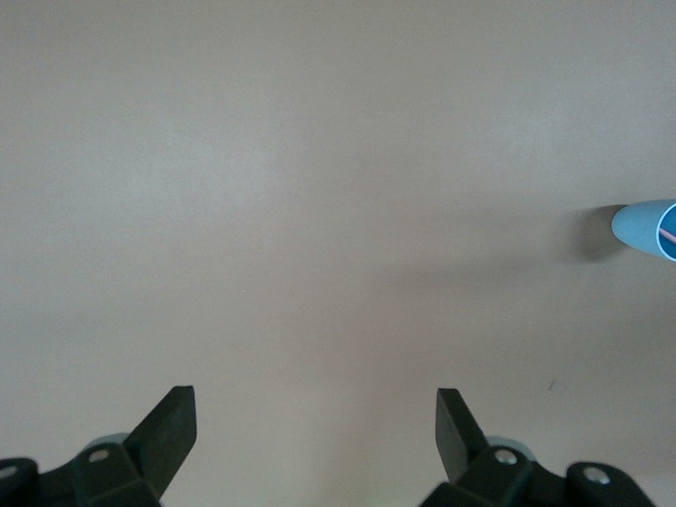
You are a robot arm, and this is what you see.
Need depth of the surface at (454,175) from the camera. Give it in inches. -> The camera is 22.7 inches from the surface at (454,175).
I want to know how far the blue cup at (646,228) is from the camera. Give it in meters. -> Looks like 0.509 meters.
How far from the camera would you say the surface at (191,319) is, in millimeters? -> Its depth is about 614 millimeters.
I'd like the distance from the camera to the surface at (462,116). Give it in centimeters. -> That's 56.4 centimeters.
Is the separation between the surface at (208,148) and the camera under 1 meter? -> Yep
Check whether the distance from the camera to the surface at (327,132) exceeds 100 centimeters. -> Nope
